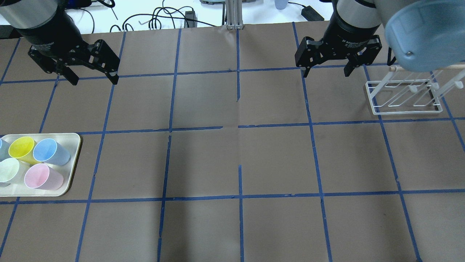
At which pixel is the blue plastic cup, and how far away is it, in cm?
(49, 150), 83.5 cm
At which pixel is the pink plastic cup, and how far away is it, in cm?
(39, 175), 80.9 cm
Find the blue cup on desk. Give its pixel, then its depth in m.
(280, 4), 1.188 m
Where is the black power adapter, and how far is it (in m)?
(310, 14), 1.147 m
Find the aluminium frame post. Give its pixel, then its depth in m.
(234, 8), 0.970 m
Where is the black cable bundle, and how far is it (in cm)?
(187, 14), 121.2 cm
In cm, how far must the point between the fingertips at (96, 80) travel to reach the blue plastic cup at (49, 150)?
46.0
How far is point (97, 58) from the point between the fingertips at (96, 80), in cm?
7.6
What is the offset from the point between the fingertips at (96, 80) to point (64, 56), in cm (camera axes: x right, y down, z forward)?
-1.2, -2.8, -8.2
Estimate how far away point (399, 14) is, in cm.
25.7
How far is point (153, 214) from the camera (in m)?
0.773
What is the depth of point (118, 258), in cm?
73.1
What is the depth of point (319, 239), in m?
0.724
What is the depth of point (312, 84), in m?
0.940
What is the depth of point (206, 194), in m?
0.792
